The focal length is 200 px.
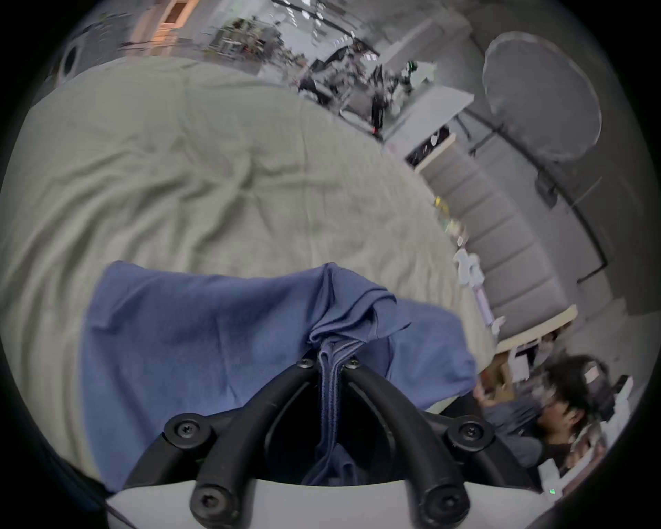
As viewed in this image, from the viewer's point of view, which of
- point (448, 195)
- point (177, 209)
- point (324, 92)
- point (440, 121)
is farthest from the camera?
point (324, 92)

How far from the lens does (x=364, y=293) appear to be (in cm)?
14.1

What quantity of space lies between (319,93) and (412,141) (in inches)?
75.02

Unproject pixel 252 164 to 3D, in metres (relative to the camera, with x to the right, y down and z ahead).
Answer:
(-0.106, -0.138, 0.231)

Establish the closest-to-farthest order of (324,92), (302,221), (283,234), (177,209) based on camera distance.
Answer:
(177,209), (283,234), (302,221), (324,92)

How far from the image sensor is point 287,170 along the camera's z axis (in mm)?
270

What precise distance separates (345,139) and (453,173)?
28.69 inches

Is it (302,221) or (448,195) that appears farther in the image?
(448,195)

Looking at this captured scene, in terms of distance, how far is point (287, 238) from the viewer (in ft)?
0.674

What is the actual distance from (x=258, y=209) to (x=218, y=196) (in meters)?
0.047

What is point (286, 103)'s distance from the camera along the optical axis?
0.464 metres

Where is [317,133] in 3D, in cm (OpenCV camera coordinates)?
(-3.4, -35.0, 44.4)

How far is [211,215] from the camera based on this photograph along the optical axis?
160 mm

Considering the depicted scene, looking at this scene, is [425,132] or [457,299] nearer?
[457,299]

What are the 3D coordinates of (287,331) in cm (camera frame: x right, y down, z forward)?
(-2.9, 4.5, 12.4)

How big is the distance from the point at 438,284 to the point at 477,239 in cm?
58.5

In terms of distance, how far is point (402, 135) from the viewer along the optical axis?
103.21 inches

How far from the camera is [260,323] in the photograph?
122mm

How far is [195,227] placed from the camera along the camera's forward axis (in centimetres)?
14.4

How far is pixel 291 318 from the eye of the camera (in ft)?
0.421

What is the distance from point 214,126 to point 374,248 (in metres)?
0.327

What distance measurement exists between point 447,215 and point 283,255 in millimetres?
966

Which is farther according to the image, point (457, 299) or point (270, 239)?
point (457, 299)
